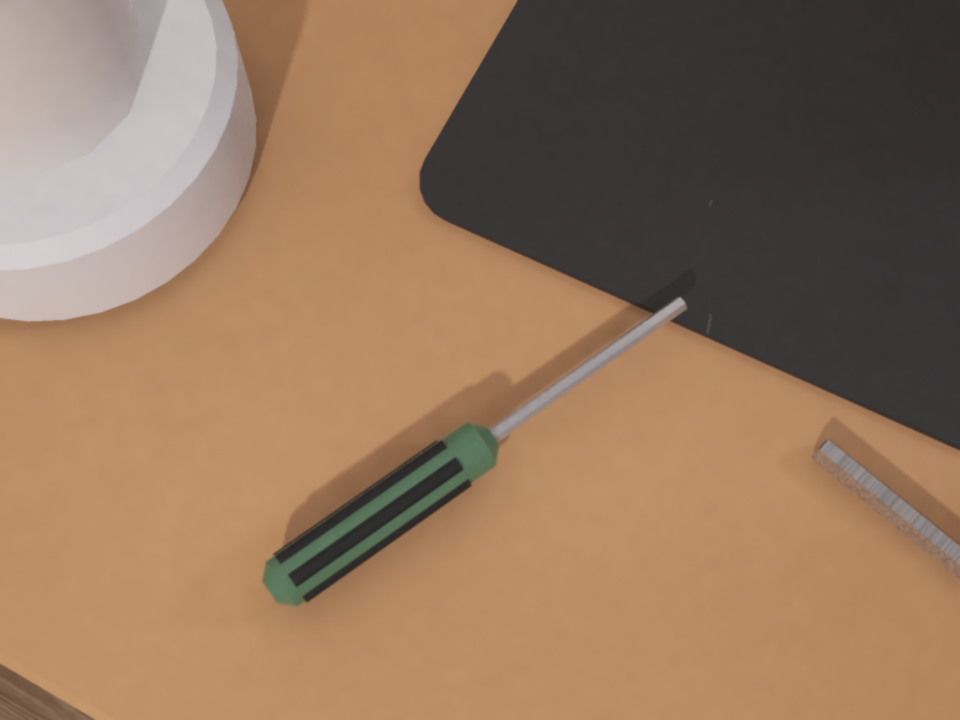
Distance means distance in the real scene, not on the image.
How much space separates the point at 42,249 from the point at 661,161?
5.67 inches

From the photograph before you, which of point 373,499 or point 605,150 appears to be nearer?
point 373,499

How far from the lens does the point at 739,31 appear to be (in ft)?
1.121

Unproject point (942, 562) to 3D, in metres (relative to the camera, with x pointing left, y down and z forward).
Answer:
(-0.099, 0.043, 0.291)

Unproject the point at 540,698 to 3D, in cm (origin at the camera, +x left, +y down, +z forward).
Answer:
(-1.3, 7.0, 28.4)

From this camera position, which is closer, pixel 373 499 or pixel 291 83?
pixel 373 499

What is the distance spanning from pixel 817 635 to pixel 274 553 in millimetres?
116

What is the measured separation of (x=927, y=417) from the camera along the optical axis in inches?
11.97

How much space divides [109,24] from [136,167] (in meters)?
0.031

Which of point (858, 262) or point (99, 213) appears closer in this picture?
point (99, 213)

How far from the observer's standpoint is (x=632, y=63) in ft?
1.110

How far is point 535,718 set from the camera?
0.283m

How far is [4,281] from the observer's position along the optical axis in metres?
0.291

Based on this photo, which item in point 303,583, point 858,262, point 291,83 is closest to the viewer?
point 303,583

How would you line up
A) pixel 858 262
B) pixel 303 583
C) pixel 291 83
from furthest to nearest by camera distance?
pixel 291 83 → pixel 858 262 → pixel 303 583

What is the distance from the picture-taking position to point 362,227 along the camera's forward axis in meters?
0.324

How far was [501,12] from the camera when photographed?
34.7 cm

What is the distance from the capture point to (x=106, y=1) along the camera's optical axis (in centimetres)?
27.1

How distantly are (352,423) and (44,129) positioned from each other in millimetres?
90

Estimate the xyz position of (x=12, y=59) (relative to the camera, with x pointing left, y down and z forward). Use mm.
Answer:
(88, -56, 256)

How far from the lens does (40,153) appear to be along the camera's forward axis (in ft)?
0.932

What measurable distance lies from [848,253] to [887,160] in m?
0.027
